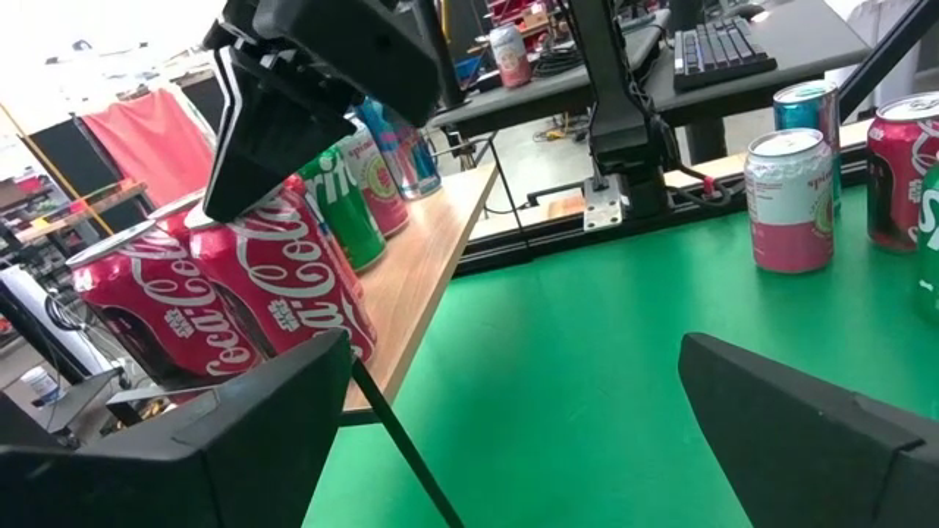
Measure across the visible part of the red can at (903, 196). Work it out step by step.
Actual size ≈ 12.6 cm
Opposite edges: (903, 100), (903, 251)
Apparent size = 251 - 100 = 151 px
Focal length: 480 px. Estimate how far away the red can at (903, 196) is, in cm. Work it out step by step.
Distance from the camera = focal length * actual size / apparent size = 480 * 12.6 / 151 = 40.1 cm
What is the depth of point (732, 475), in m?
0.089
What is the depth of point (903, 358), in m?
0.332
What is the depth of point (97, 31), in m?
4.332
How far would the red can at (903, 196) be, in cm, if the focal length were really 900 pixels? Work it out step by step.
Distance from the camera = focal length * actual size / apparent size = 900 * 12.6 / 151 = 75.1 cm
